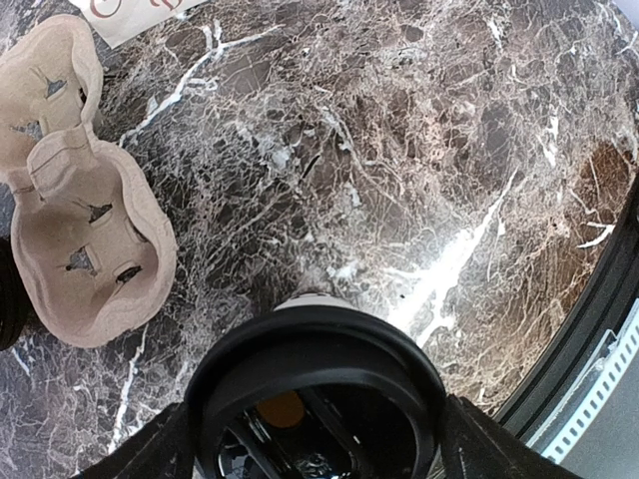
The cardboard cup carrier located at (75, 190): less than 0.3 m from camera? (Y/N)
Y

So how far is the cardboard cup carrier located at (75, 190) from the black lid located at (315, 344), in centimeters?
16.9 cm

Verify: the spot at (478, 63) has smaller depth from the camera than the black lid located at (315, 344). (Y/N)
N

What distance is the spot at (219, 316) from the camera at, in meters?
0.205 m

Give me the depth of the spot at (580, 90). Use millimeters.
218 mm

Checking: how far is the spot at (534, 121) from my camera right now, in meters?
0.215 m

